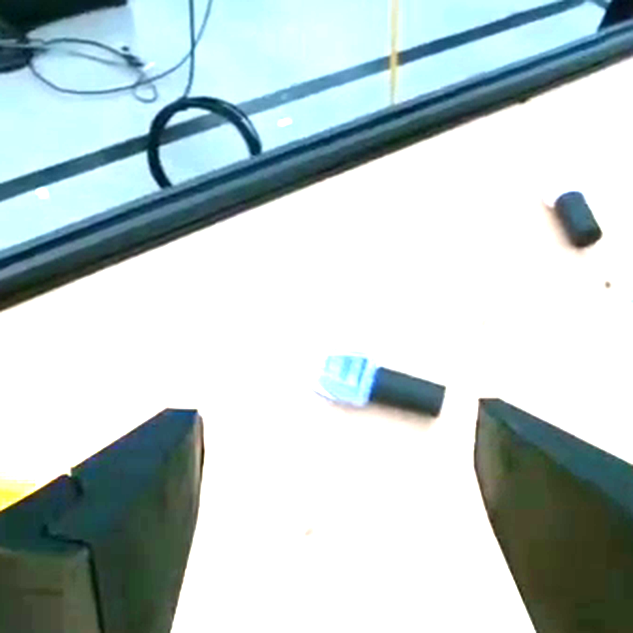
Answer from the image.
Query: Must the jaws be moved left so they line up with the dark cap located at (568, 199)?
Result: no
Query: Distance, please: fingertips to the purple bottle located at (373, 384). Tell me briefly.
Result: roughly 160 mm
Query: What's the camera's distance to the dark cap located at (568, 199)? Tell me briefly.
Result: Its depth is about 343 mm.
